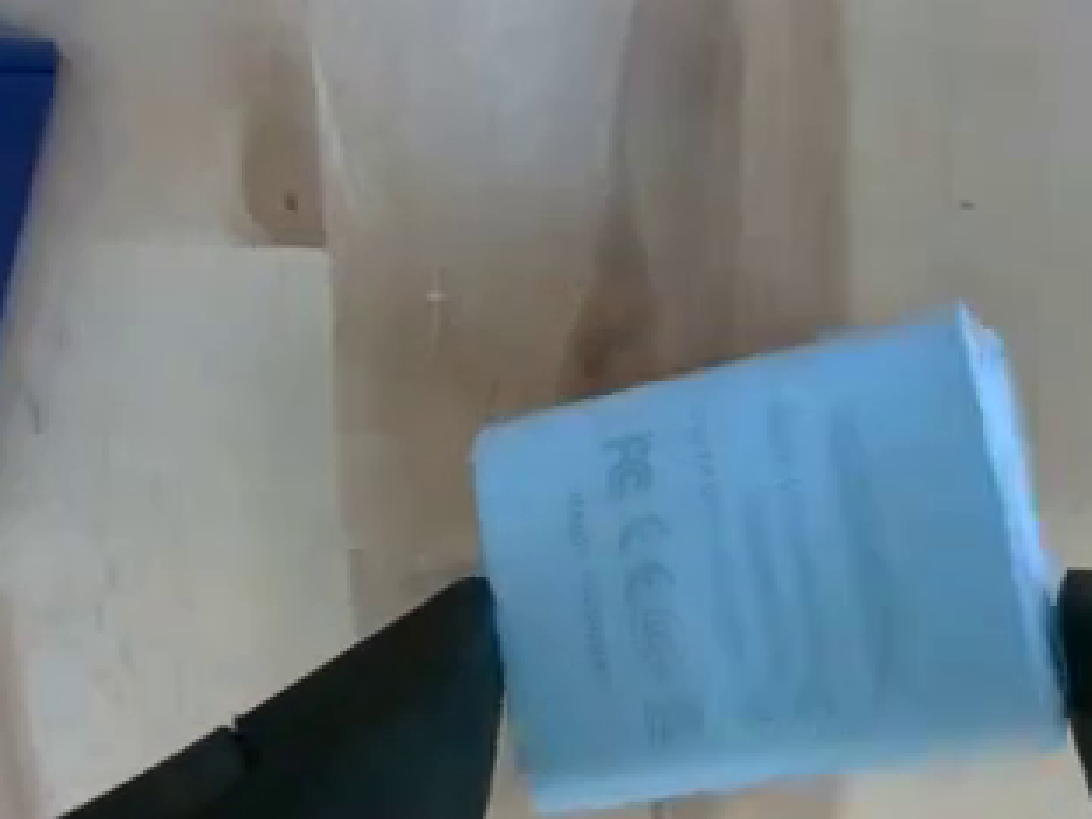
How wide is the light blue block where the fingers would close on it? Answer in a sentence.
It's about 0.048 metres across.
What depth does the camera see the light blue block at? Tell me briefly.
Around 0.097 metres.
